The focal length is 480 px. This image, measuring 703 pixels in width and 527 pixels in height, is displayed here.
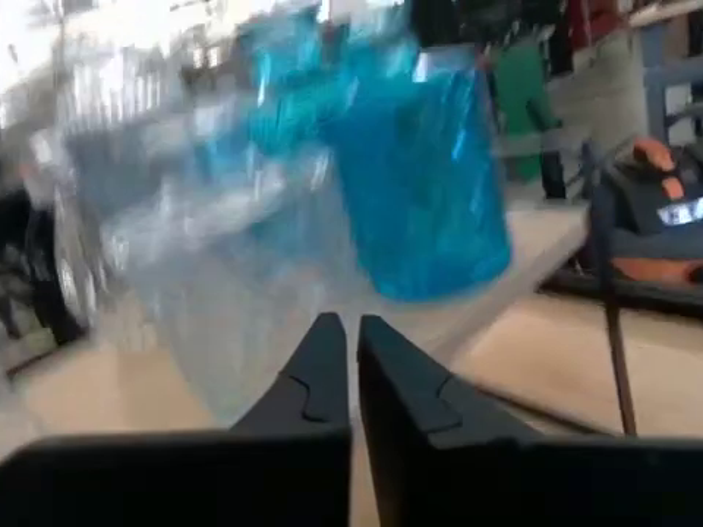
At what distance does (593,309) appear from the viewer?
40.8 cm

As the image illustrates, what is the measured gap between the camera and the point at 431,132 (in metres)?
0.174

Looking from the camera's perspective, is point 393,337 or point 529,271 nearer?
point 393,337

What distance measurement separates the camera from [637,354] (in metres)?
0.344

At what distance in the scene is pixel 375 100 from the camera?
0.172 meters

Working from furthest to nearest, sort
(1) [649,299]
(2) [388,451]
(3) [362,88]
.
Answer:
(1) [649,299], (3) [362,88], (2) [388,451]

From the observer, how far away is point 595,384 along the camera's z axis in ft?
1.086

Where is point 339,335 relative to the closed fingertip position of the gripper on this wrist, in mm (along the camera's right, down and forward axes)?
(-3, -4, -17)

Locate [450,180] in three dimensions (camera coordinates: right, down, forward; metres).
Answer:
(0.036, -0.030, 0.179)

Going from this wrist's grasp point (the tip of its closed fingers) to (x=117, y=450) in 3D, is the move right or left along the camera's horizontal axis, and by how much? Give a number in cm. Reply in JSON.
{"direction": "left", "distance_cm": 1.9}

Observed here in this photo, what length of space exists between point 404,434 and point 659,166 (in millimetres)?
1481

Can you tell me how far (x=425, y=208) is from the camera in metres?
0.181

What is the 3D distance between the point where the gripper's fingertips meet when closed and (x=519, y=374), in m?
0.289

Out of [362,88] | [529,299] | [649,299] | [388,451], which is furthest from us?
[529,299]

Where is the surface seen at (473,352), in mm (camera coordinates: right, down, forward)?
(100, 73, 406)

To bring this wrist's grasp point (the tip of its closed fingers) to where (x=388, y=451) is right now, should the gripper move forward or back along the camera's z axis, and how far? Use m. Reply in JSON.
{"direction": "back", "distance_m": 0.034}

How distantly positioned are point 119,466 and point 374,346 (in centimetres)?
5.7

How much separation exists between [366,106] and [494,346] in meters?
0.284

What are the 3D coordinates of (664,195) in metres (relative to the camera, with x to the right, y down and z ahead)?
(0.784, -0.172, 1.270)

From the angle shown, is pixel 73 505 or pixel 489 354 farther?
pixel 489 354

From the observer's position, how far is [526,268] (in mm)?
192

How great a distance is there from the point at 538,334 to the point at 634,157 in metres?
1.180

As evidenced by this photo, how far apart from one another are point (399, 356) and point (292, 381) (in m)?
0.020

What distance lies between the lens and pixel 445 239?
0.183 meters

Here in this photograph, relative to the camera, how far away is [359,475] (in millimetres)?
314

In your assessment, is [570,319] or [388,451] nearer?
[388,451]

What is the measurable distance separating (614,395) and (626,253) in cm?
109.2
